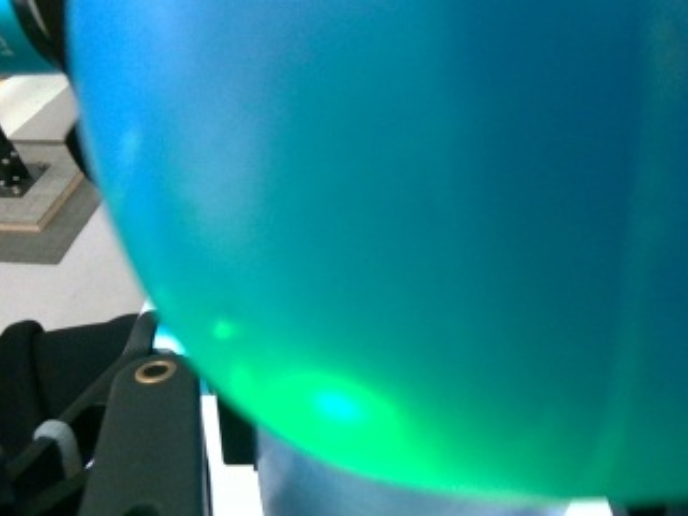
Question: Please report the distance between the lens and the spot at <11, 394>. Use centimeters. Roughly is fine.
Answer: Close to 31cm.

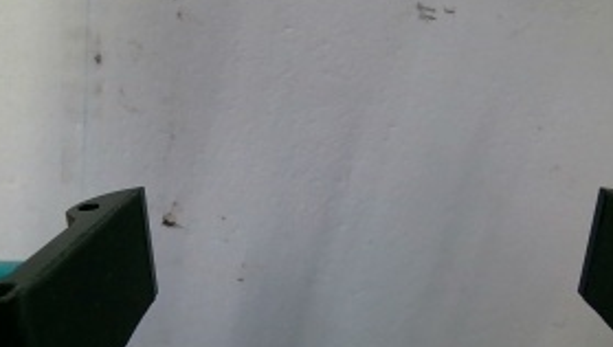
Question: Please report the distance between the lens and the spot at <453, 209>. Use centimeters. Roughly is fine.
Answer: Close to 22cm.

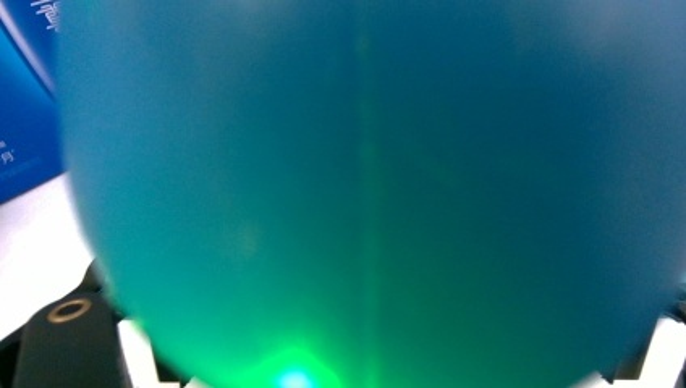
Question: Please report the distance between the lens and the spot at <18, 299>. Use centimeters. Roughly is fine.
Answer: Close to 19cm.

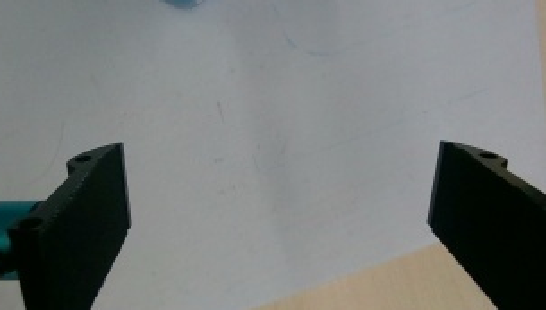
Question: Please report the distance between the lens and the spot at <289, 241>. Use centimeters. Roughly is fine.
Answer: Close to 34cm.

